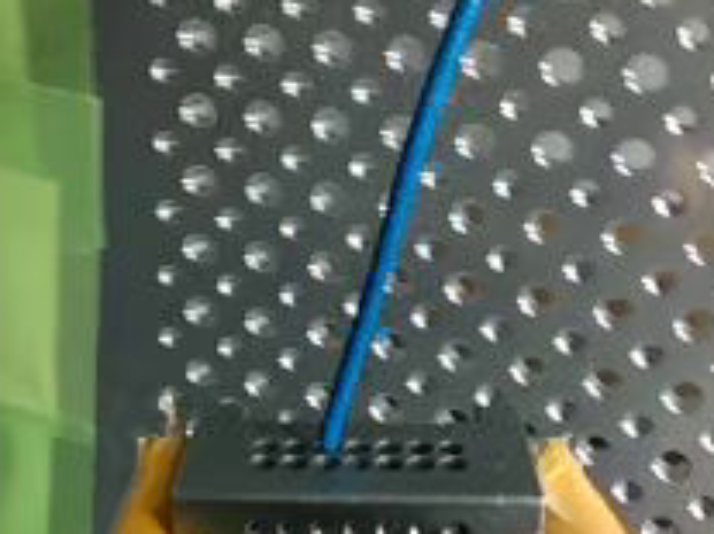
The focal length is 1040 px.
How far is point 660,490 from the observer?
0.923 feet

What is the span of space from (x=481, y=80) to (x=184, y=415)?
5.36 inches

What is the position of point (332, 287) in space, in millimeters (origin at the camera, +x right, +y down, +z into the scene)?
(-7, 6, 297)

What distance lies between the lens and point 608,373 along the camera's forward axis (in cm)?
28.1

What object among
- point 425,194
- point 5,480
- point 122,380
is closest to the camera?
point 425,194

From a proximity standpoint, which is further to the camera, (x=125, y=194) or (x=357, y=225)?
(x=125, y=194)

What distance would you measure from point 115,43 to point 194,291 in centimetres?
7.4

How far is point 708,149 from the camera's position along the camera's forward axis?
255 millimetres

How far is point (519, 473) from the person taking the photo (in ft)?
0.377

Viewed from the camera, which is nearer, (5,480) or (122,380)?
(122,380)

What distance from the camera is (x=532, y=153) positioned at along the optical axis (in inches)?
10.58

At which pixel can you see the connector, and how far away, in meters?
[357,470], 0.115 meters

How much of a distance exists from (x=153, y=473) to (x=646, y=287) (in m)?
0.178

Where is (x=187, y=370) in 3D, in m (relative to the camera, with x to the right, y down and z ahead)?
(-0.053, 0.032, 0.320)

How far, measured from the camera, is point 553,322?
279 millimetres

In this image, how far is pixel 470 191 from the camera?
27.6cm

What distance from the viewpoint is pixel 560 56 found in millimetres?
260

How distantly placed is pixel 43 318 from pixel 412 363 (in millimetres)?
123
